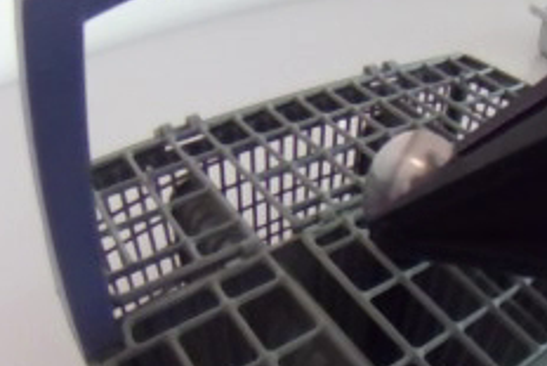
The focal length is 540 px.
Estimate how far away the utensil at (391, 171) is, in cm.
15.3
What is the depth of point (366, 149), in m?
0.194
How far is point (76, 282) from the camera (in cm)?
10.3
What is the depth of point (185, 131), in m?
0.188
